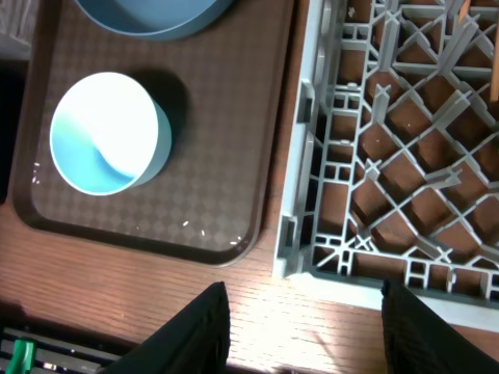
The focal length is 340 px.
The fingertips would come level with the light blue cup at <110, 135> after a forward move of 0.282 meters.
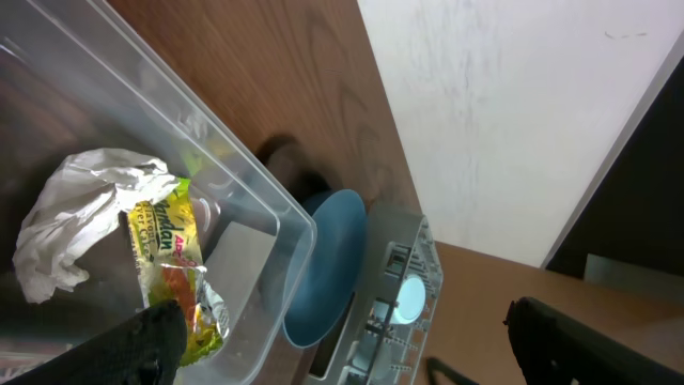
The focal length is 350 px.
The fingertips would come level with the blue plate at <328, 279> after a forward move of 0.333 meters.
